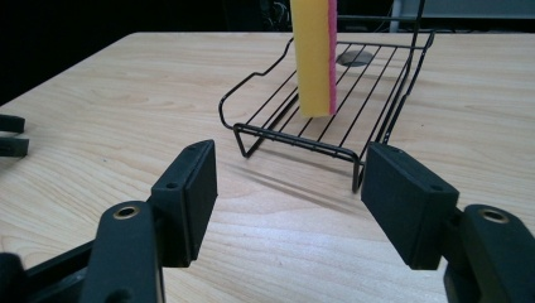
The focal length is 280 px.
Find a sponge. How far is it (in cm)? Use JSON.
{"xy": [318, 68], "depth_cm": 20.6}
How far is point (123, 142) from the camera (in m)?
0.33
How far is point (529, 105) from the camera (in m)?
0.25
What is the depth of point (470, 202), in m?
0.20
